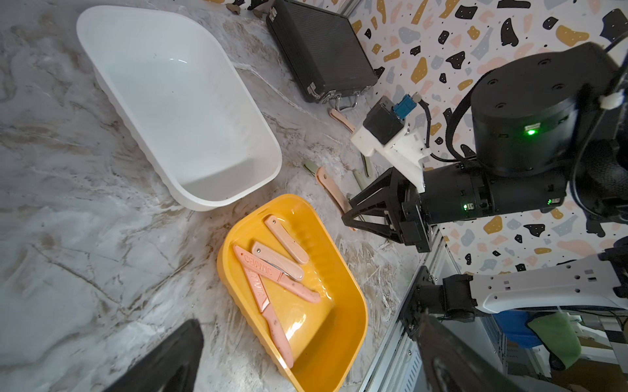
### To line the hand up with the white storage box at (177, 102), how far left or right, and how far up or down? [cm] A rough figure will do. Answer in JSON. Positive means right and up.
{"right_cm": -19, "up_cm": 7}

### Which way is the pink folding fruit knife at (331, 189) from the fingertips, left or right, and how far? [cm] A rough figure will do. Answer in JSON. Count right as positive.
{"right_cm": 4}

